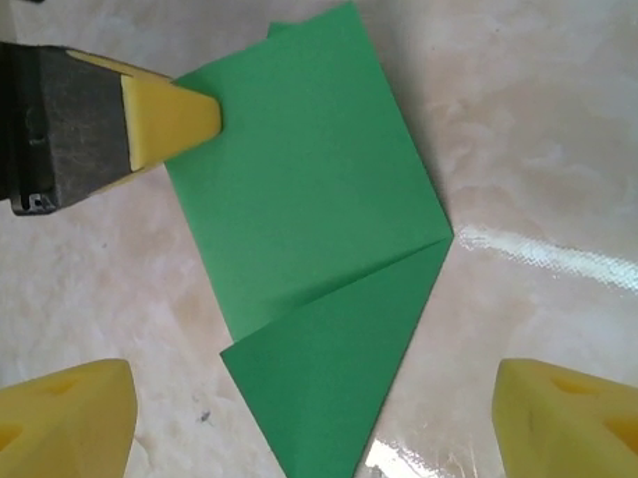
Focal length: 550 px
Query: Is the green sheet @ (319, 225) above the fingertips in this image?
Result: Yes.
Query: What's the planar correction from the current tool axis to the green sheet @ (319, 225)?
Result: The gripper should go 0.002m right and 0.033m down.
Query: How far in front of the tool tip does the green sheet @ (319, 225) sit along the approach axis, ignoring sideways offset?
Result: 0.109m or so.
